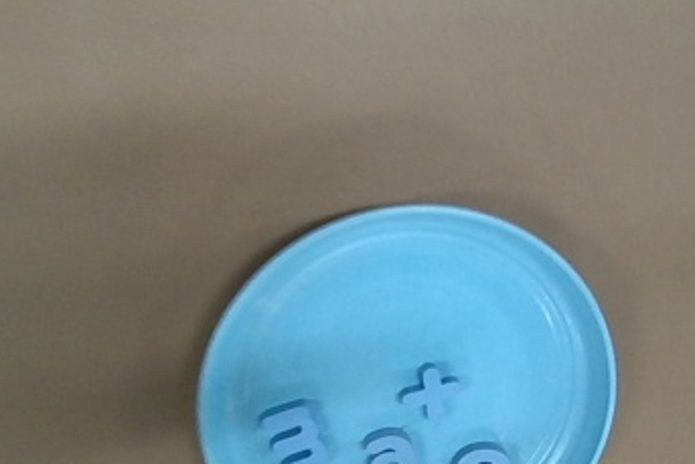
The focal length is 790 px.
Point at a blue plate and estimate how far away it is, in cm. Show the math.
Pixel: (408, 388)
Opposite edges: (199, 395), (614, 395)
Size in the image = 614 − 199 = 415 px
True size ≈ 19.5 cm
Depth = focal length × true size / size in the image = 790 × 19.5 / 415 = 37.1 cm
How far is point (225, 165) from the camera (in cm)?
33.7
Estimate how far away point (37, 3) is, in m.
0.303
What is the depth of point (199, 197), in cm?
34.0
